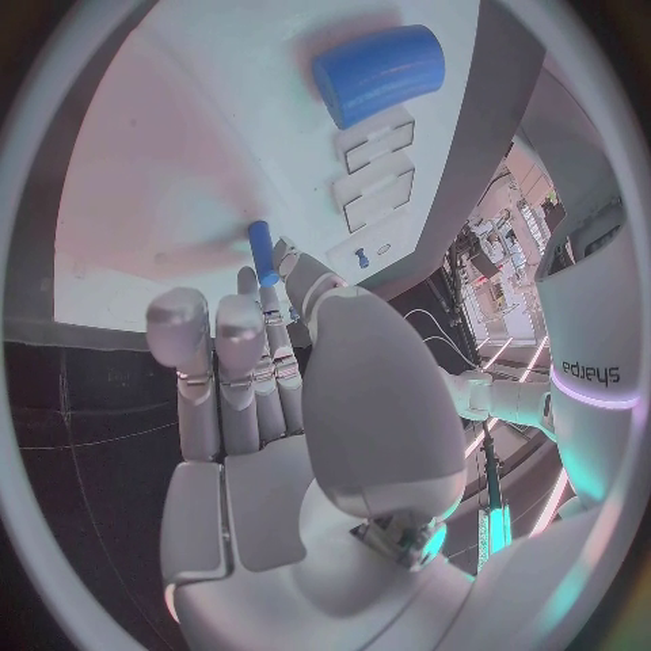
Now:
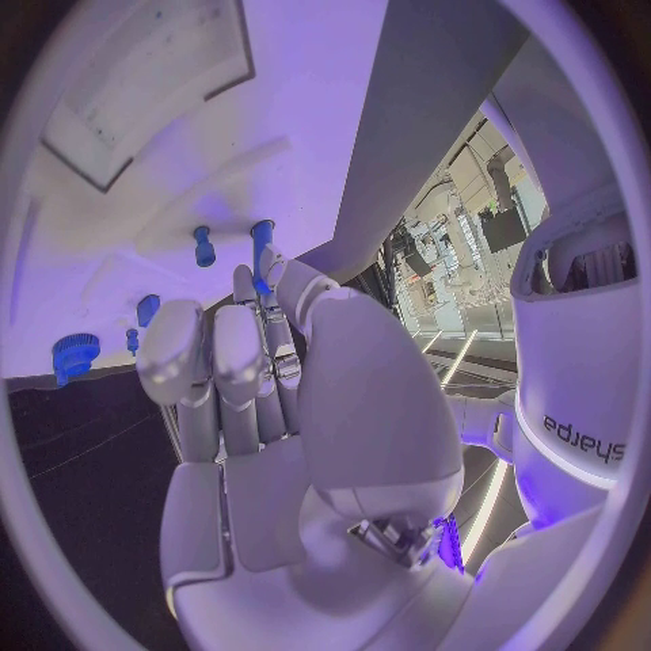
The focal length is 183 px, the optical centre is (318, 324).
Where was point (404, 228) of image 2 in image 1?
[468, 227]
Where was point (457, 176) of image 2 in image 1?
[514, 168]
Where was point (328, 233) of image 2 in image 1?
[411, 243]
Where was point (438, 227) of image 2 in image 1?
[502, 223]
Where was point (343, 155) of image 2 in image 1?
[425, 207]
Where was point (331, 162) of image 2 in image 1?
[419, 212]
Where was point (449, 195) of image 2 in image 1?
[509, 189]
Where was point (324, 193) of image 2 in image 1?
[413, 226]
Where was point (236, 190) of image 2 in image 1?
[378, 231]
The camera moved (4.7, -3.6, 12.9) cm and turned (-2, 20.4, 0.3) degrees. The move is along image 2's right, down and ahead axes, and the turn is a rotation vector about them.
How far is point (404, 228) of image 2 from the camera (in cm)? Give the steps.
Match in image 1: (468, 227)
Lens distortion: too large to triangulate
Estimated depth ≈ 251.5 cm
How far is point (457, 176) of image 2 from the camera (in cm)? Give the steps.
Match in image 1: (514, 168)
Lens distortion: too large to triangulate
Estimated depth ≈ 150.1 cm
